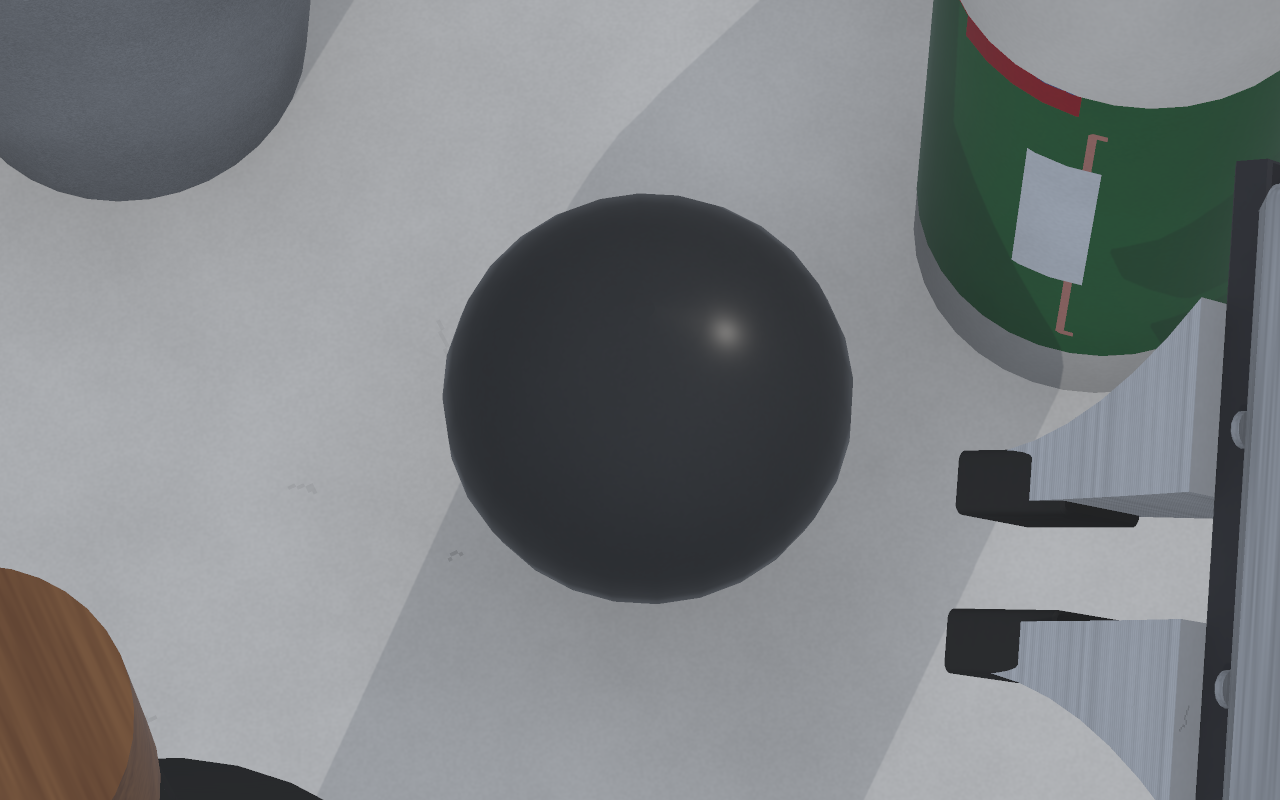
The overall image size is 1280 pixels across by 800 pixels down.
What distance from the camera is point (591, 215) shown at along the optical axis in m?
0.63

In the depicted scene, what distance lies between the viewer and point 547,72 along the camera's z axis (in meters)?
0.71

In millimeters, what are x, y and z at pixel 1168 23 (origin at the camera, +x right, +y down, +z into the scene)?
(76, -54, 568)

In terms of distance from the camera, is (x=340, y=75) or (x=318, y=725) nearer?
(x=318, y=725)

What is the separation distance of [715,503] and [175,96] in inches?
4.67

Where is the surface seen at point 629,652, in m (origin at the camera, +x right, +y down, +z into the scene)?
(-0.002, 0.042, 0.660)

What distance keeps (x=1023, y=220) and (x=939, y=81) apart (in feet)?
0.09

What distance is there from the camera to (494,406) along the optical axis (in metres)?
0.62

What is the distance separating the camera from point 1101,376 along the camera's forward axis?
0.67 m

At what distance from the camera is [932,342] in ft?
2.24

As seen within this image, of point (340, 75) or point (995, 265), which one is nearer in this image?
point (995, 265)

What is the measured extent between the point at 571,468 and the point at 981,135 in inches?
3.25

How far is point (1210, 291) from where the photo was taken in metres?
0.65

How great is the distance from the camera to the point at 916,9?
0.71 m

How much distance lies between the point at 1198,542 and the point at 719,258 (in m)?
0.10

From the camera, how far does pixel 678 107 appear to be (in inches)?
27.69

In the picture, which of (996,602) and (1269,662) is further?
(996,602)
